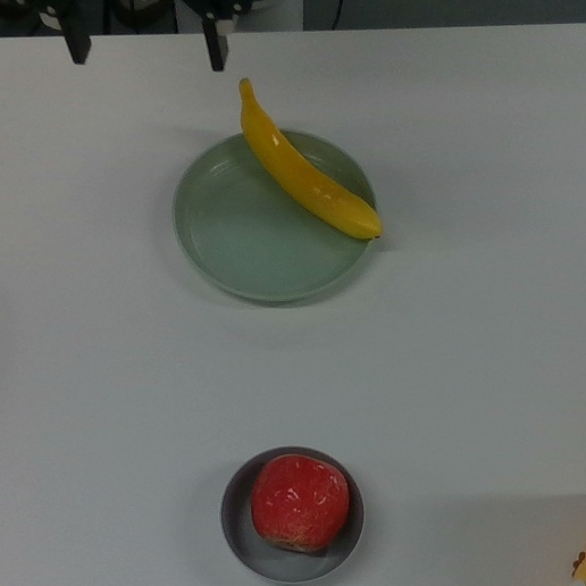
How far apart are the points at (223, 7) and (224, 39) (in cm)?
2.3
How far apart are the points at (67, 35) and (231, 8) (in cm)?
11.3
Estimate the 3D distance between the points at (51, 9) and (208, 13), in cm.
9.9
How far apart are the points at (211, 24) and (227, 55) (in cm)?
2.5
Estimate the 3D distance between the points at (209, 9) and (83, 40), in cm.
10.3
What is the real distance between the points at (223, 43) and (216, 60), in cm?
1.2
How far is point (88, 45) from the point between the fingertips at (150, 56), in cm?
4.3
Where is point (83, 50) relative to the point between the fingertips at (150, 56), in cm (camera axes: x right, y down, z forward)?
-4.4, -0.4, 0.2
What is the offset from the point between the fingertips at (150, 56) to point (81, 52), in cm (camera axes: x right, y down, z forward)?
-4.4, -0.1, -0.4
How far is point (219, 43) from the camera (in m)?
0.629
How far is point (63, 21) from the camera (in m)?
0.628
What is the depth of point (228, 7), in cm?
59.8
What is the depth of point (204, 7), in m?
0.601
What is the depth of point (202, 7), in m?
0.601
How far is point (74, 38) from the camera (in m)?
0.639
